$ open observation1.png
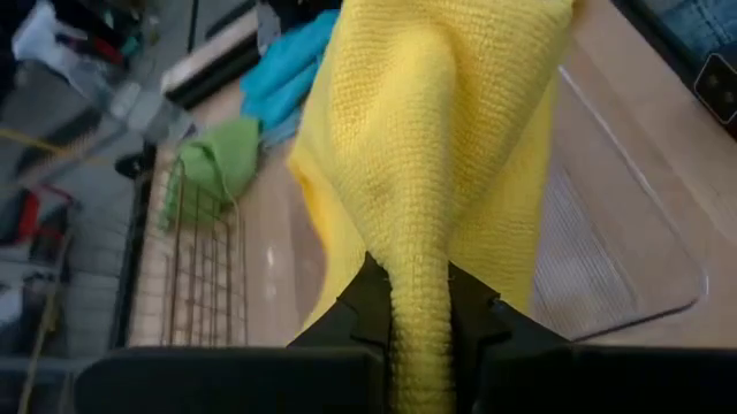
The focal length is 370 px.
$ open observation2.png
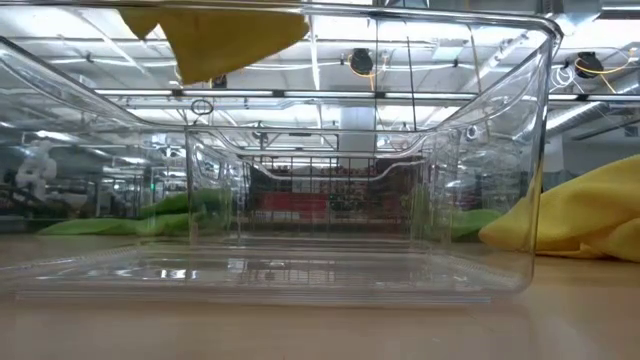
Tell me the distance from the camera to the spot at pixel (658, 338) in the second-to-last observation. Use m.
0.269 metres

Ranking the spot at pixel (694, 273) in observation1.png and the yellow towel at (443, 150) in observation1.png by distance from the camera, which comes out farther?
the spot at pixel (694, 273) in observation1.png

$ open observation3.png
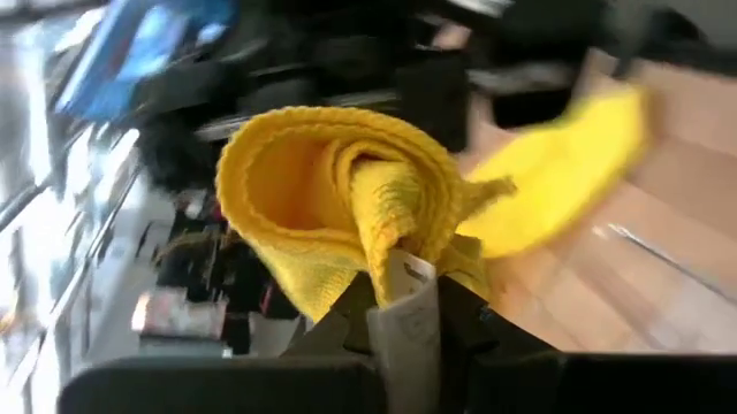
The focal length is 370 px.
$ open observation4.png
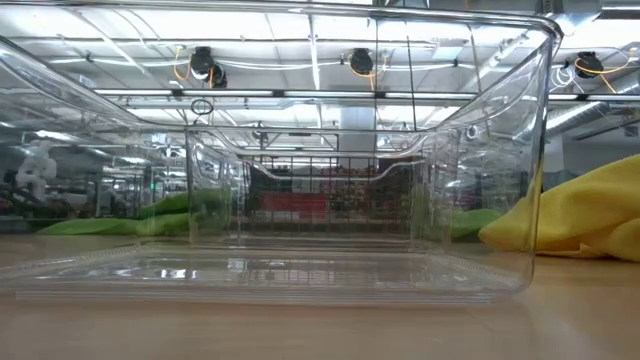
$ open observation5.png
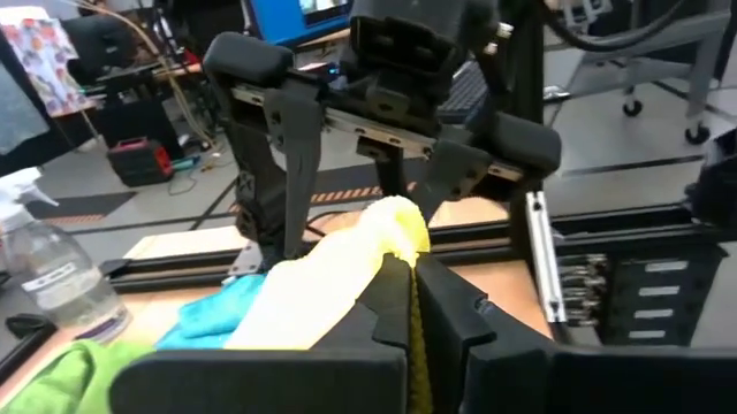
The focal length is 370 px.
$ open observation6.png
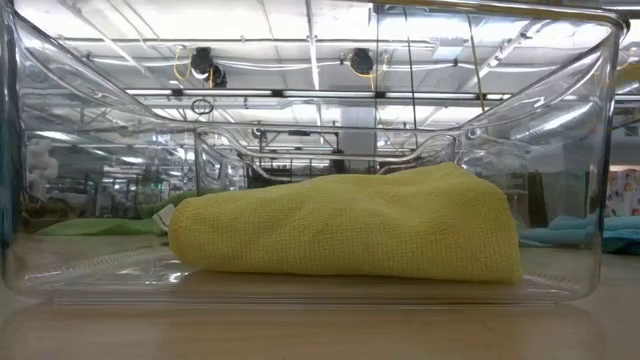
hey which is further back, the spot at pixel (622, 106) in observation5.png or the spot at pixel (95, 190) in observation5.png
the spot at pixel (95, 190) in observation5.png

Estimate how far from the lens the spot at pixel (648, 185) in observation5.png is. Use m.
2.005 metres

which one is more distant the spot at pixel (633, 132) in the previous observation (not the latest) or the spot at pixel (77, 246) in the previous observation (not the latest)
the spot at pixel (633, 132) in the previous observation (not the latest)

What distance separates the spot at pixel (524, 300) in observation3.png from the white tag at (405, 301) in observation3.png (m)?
0.387 metres

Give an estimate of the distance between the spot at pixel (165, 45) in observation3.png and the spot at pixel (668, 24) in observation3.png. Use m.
1.180 metres

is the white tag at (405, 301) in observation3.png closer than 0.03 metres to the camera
nope

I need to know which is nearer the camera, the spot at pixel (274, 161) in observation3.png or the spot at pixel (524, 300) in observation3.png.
the spot at pixel (274, 161) in observation3.png

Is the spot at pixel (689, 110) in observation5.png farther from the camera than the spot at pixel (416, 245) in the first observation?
yep

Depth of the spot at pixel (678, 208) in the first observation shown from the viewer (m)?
0.296 metres

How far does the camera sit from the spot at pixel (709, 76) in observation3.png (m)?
0.271 metres

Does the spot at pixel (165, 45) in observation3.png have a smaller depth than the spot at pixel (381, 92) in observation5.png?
nope

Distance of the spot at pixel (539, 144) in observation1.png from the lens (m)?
0.135 metres

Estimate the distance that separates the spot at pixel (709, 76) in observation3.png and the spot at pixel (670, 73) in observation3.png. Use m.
0.028 metres

